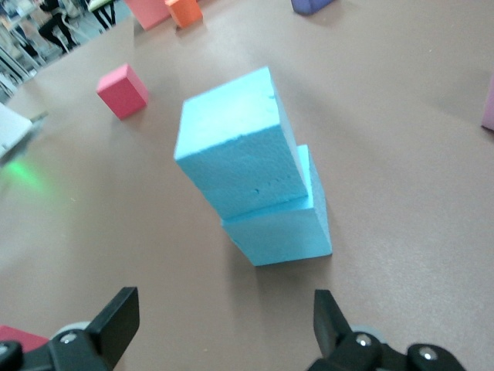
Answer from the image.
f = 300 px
TCP to the bottom block @ <282, 224> along tool axis ... 3.3 cm.
jaws-to-top block @ <235, 143> translation ... Right by 0.4 cm; up by 8.2 cm; back by 0.7 cm.
the bottom block @ <282, 224> lateral side vs the fingertips ... Right.
the bottom block @ <282, 224> above/below tool axis (wrist cam) ... Up by 3.2 cm.
